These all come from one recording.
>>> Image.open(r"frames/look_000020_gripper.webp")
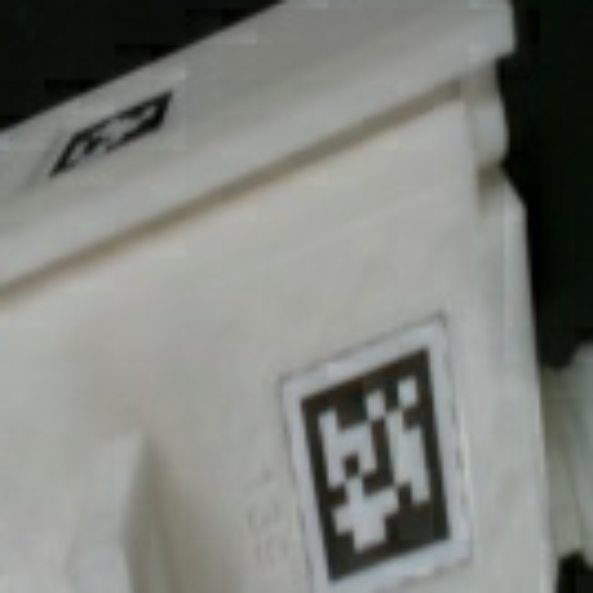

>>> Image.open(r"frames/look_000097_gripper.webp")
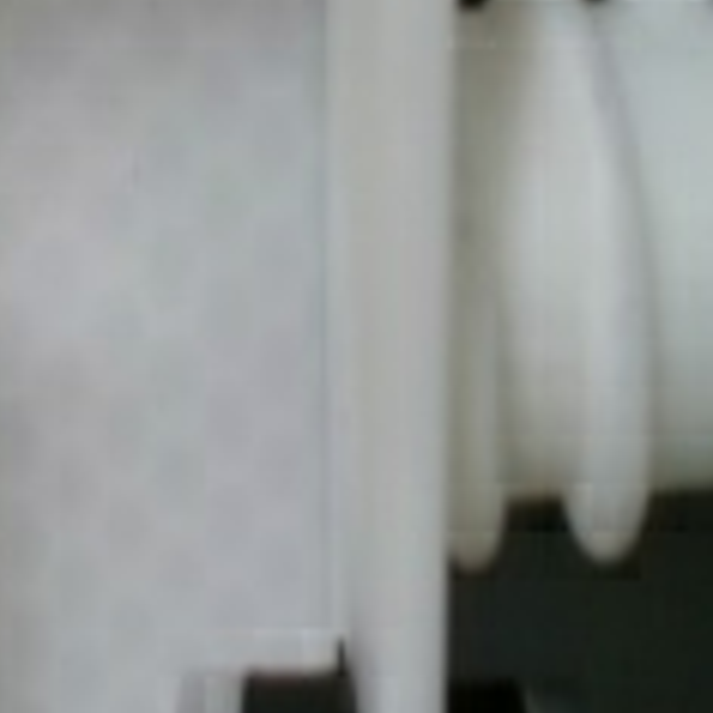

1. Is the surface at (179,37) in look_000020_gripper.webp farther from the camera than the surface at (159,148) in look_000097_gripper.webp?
Yes
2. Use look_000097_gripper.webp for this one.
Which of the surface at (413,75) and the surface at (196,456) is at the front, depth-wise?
The surface at (413,75)
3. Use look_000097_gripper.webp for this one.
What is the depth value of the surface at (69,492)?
10.2 centimeters
